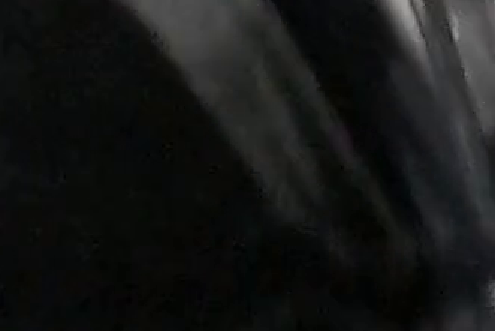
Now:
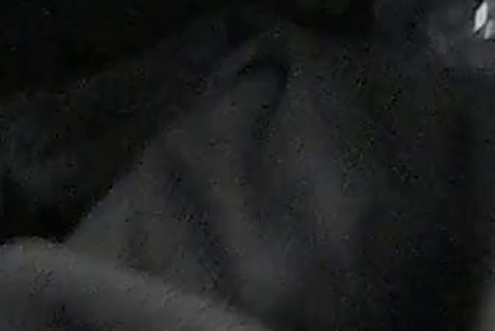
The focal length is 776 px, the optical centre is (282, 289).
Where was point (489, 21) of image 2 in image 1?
out of view
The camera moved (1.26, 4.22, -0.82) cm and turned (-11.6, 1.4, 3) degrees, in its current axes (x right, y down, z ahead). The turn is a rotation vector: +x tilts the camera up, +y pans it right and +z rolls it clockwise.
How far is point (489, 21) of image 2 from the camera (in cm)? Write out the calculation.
Same point in image 1: out of view, so can't triangulate
Estimated depth ≈ 30.5 cm
